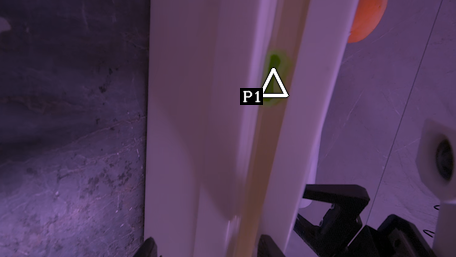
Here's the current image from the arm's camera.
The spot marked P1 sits 76 millimetres from the gripper's fingertips.
